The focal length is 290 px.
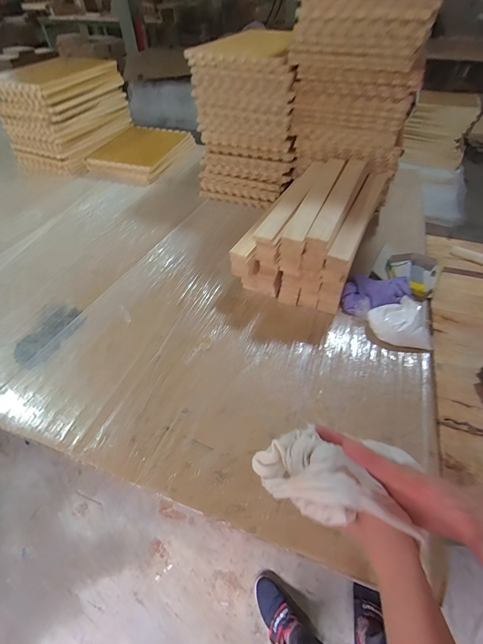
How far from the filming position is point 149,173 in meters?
0.980

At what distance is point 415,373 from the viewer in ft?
1.744

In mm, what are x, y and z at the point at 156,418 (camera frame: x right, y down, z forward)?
(-146, 165, 494)

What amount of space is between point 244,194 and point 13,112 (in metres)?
0.842

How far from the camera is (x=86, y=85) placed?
3.253 feet

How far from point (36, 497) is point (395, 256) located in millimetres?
1510

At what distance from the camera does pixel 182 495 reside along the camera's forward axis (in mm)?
417

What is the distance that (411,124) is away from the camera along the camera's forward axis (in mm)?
1798

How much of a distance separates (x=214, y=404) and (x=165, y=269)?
1.256 ft

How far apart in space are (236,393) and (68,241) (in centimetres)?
66.0

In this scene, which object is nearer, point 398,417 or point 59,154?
point 398,417

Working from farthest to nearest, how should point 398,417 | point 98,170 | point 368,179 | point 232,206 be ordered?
point 98,170
point 232,206
point 368,179
point 398,417

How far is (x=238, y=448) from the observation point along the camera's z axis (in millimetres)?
461

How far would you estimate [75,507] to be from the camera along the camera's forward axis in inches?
43.33

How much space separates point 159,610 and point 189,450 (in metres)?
0.868

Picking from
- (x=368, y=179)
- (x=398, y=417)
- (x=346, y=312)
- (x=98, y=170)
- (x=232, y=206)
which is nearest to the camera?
(x=398, y=417)

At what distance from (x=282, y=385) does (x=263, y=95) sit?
668mm

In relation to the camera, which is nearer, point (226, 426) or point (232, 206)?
point (226, 426)

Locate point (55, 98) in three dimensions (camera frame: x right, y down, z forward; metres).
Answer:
(-0.599, -0.718, 0.924)

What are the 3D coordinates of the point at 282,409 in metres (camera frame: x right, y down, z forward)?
(0.072, 0.154, 0.505)

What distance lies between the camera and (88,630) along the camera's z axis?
886mm

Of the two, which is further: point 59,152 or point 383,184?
point 59,152

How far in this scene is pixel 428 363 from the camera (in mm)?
542
